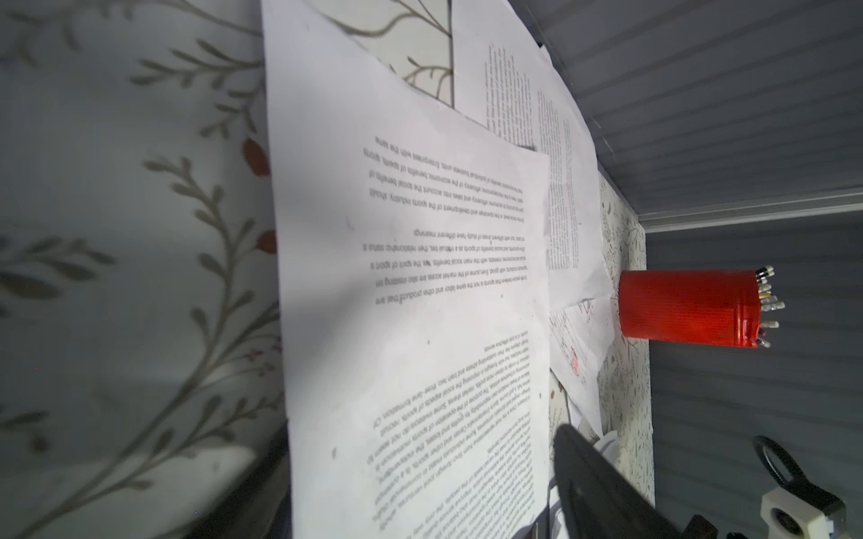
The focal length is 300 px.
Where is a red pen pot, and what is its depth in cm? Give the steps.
Position in the image: (702, 307)
Opposite edges: (689, 342), (690, 271)
Apparent span = sqrt((690 - 689)^2 + (342 - 271)^2) = 71 px
Real span: about 9.6 cm
Depth = focal length * real span / apparent span = 300 * 9.6 / 71 = 40.6 cm
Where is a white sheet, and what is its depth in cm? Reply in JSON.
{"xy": [418, 358], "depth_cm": 13.6}
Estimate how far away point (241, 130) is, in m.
0.087
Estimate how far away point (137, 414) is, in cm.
6.9
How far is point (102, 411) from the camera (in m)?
0.065
